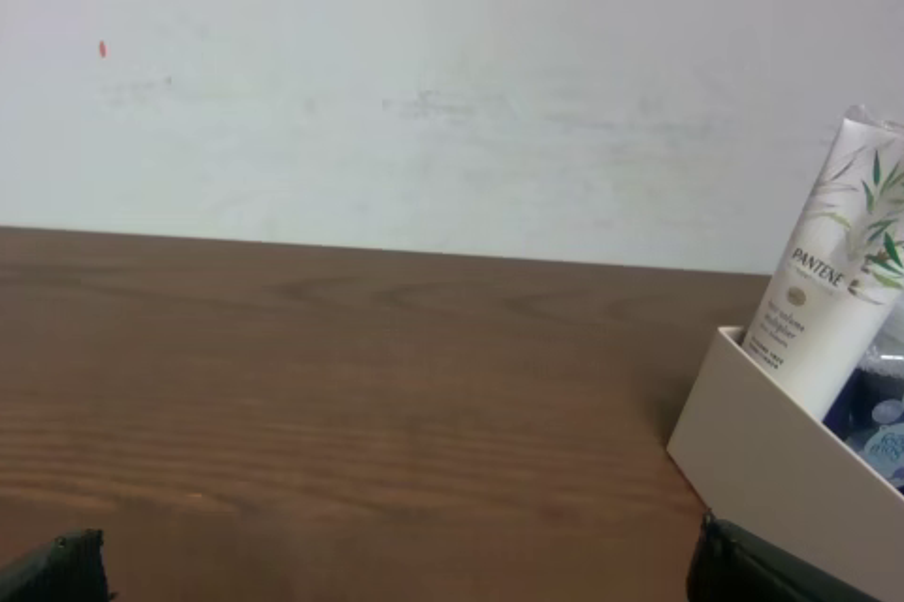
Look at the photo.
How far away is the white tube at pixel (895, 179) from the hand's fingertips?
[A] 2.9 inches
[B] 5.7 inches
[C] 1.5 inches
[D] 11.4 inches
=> [D] 11.4 inches
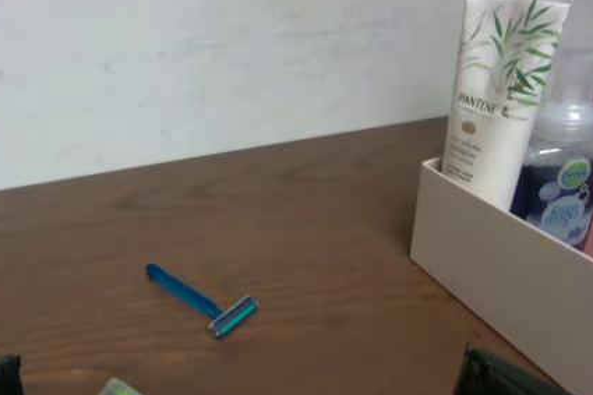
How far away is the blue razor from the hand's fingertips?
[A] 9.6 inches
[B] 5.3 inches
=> [A] 9.6 inches
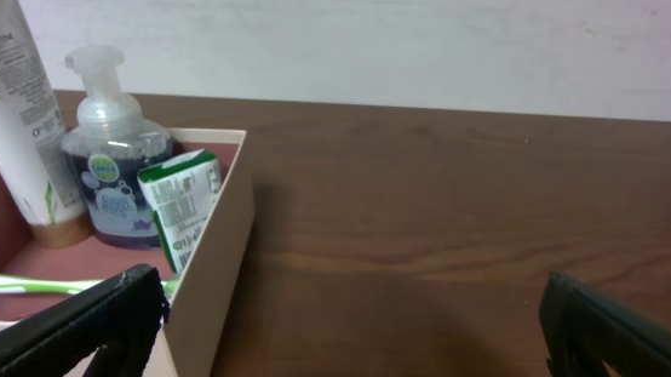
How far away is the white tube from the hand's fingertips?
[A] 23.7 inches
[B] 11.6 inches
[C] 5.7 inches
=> [B] 11.6 inches
